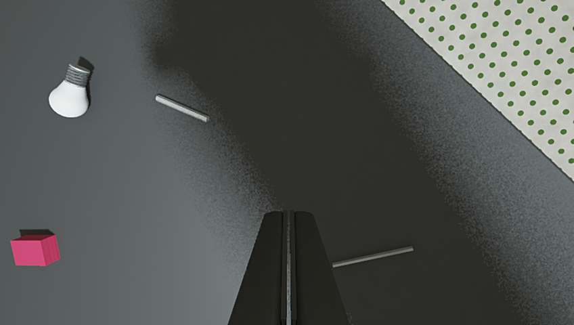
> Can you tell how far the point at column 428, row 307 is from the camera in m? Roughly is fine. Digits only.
0.20
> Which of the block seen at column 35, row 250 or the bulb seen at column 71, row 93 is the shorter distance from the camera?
bulb
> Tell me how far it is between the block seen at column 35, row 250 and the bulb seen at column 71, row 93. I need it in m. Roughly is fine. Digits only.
0.15
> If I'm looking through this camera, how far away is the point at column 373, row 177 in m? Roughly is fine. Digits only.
0.19
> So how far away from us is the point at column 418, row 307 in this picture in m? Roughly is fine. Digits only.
0.20
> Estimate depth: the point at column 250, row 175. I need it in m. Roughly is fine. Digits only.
0.21
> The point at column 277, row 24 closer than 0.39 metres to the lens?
yes
